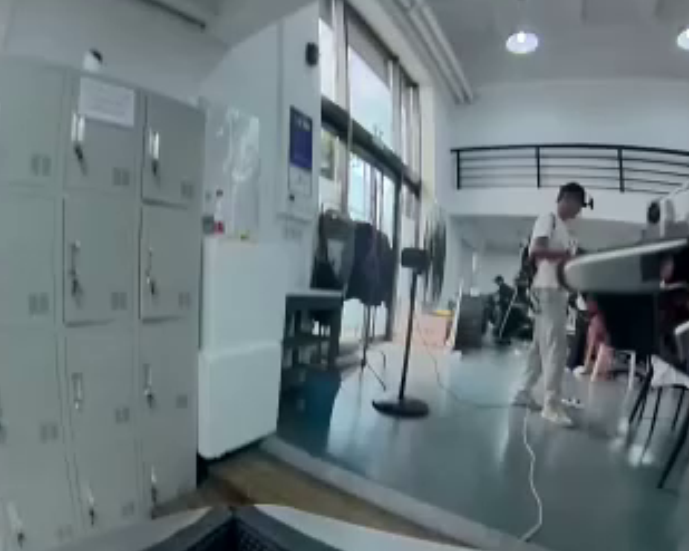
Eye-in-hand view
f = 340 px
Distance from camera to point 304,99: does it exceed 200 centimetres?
yes
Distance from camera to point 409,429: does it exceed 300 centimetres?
no
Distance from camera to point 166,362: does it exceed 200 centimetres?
no
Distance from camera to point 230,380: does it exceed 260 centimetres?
no
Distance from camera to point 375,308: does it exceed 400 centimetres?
no
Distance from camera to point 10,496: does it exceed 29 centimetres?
yes
